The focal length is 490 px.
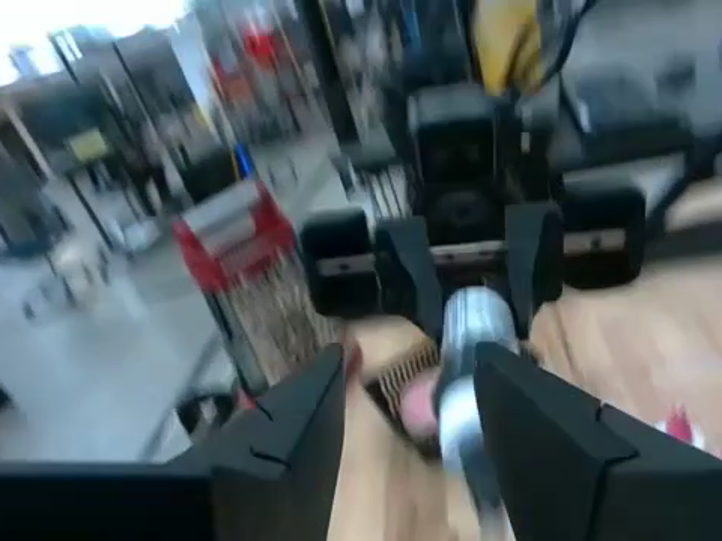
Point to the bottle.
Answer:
[467, 361]

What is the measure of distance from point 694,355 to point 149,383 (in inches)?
99.93

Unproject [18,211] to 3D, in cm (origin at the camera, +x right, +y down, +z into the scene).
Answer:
(-280.8, -48.7, 400.4)

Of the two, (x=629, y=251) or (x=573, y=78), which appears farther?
(x=573, y=78)

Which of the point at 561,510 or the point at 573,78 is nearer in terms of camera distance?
the point at 561,510

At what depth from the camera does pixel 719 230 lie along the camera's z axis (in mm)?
589

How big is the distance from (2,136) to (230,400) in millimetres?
4362

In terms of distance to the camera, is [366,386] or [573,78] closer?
[366,386]

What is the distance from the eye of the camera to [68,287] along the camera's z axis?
13.324ft

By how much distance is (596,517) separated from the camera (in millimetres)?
60

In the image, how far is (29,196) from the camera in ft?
13.137

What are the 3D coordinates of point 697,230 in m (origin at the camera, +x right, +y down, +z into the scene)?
(0.425, -0.050, 0.604)

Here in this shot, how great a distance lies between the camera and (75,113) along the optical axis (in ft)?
12.559

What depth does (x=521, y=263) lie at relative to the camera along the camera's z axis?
9.12 inches

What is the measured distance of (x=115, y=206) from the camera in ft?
13.683

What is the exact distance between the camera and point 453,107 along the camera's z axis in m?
0.259

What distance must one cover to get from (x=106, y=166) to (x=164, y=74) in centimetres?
92.9

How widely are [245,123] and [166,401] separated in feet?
10.460
